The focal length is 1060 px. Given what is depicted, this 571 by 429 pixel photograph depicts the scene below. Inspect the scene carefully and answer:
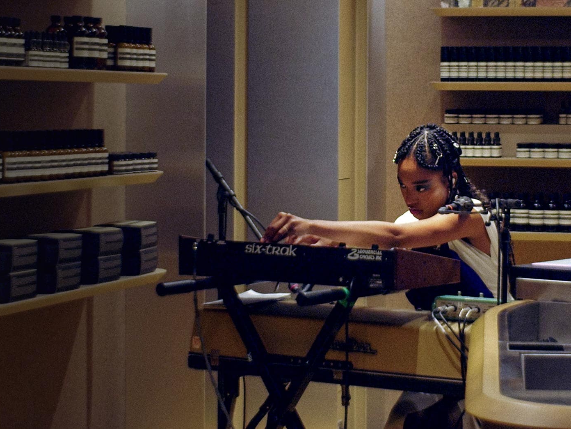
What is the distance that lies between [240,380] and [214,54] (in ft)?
4.44

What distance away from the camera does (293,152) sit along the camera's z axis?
459 cm

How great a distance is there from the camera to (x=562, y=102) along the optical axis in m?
5.90

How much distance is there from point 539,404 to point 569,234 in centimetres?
422

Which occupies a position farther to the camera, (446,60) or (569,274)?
(446,60)

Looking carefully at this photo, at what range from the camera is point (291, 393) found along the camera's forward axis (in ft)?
9.07

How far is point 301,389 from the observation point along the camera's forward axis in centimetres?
275

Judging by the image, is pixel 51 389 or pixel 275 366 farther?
pixel 51 389

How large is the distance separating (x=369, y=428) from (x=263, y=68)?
1.92 metres

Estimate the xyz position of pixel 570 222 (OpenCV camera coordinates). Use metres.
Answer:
(1.54, 0.04, 5.72)

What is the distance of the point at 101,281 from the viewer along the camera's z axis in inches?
129

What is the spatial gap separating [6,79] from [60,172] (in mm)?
323

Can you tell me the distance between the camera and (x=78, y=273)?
3181mm

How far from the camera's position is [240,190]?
14.4 ft

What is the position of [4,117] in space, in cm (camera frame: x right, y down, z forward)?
(-85, -29, 325)

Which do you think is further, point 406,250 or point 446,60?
point 446,60

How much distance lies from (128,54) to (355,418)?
8.25ft

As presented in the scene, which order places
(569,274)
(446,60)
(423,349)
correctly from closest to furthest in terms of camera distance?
(423,349) < (569,274) < (446,60)

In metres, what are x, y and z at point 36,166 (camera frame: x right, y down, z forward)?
(-0.70, -0.14, 3.03)

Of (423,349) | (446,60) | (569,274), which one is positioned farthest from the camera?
(446,60)

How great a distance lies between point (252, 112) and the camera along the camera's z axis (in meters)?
4.40

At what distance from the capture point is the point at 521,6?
582 centimetres

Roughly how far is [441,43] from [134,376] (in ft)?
10.3
